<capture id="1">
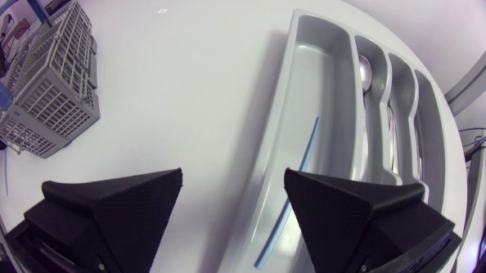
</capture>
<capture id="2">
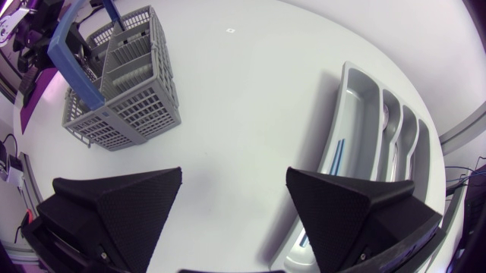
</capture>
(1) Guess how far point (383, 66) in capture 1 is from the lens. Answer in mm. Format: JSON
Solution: {"result_mm": 196}
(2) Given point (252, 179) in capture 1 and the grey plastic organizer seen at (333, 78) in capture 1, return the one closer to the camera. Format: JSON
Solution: {"result": "point (252, 179) in capture 1"}
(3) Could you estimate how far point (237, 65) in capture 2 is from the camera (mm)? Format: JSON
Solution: {"result_mm": 316}
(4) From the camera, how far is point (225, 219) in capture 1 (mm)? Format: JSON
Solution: {"result_mm": 166}
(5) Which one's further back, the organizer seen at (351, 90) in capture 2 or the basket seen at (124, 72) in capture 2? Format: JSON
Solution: {"result": "organizer"}
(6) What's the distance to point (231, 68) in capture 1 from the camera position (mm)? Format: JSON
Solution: {"result_mm": 233}
